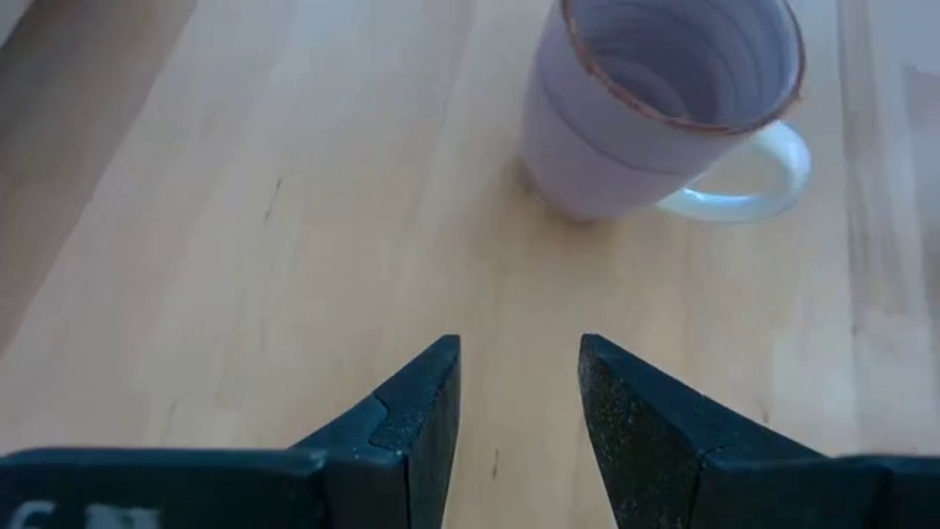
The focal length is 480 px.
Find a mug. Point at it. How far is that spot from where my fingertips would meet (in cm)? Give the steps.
Where the fingertips would meet: at (518, 352), depth ≈ 11.0 cm
Mug: at (667, 78), depth ≈ 20.7 cm
Ahead = object depth - fingertip depth = 20.7 - 11.0 = 9.7 cm
Right of the fingertips ≈ 7.5 cm
Down from the fingertips ≈ -10.3 cm
Distance = sqrt(ahead^2 + right^2 + down^2) = sqrt(9.7^2 + 7.5^2 + (-10.3)^2) = 16.0 cm
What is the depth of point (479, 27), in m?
0.270
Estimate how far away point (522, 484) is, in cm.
20.0
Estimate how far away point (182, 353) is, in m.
0.195
